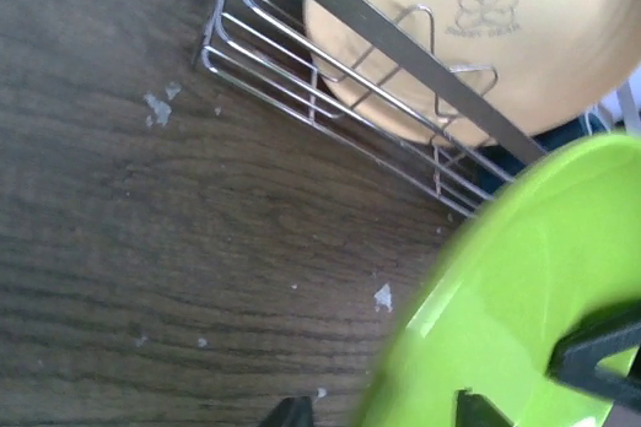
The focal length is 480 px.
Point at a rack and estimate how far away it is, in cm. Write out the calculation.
Pixel: (254, 44)
Edges: (339, 141), (415, 5)
Size in the image = sqrt((415 - 339)**2 + (141 - 5)**2) = 156 px
Physical size ~ 9.8 cm
Distance = focal length * physical size / size in the image = 480 * 9.8 / 156 = 30.2 cm
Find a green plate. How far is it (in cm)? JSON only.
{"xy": [570, 244], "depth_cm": 14.7}
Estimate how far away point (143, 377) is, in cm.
19.1
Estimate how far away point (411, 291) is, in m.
0.323
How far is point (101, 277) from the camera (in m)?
0.192
